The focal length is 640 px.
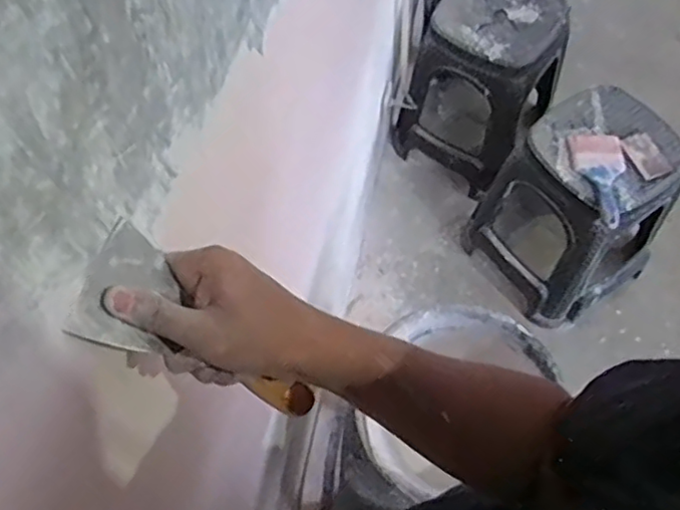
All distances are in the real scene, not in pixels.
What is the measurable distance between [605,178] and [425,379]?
1004 mm

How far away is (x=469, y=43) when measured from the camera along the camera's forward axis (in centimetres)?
149.1

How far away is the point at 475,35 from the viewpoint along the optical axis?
59.07 inches

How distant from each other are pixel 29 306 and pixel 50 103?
0.094m

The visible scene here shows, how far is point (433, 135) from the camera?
5.812 feet

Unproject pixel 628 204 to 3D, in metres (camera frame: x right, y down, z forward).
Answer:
(0.585, -0.102, 1.304)

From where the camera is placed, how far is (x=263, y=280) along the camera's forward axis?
38.4 centimetres

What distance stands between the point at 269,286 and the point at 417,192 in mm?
1600

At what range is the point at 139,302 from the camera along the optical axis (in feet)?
1.149

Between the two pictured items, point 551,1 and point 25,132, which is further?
point 551,1

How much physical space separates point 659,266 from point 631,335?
8.96 inches

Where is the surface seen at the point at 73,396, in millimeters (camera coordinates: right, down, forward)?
(-151, 80, 358)

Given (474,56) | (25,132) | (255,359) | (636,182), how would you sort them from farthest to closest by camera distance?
(474,56) → (636,182) → (255,359) → (25,132)

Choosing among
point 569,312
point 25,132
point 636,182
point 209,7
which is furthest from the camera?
point 569,312

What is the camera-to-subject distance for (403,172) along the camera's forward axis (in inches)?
75.69

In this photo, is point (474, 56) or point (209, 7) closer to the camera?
point (209, 7)

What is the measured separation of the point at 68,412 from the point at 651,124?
1.336 m

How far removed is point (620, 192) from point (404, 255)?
606mm

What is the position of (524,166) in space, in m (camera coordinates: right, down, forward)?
(0.403, -0.194, 1.405)

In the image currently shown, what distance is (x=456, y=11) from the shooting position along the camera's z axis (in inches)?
60.55

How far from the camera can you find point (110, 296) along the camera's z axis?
0.346 metres

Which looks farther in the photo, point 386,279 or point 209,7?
point 386,279

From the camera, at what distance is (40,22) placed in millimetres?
267
